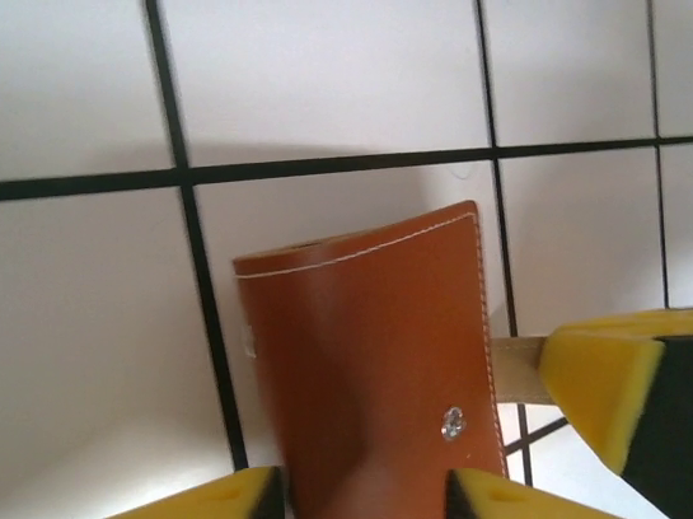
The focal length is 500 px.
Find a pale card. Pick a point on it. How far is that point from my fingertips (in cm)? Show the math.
Where the fingertips would meet: at (364, 491), depth ~ 9.4 cm
Pale card: at (519, 369), depth ~ 15.4 cm
Ahead = object depth - fingertip depth = 15.4 - 9.4 = 6.0 cm
Right of the fingertips ~ 4.8 cm
Down from the fingertips ~ -1.5 cm
Straight-line distance = sqrt(ahead**2 + right**2 + down**2) = sqrt(6.0**2 + 4.8**2 + (-1.5)**2) = 7.8 cm
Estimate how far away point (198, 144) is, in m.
0.11
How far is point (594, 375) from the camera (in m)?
0.13
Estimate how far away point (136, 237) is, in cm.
10.8
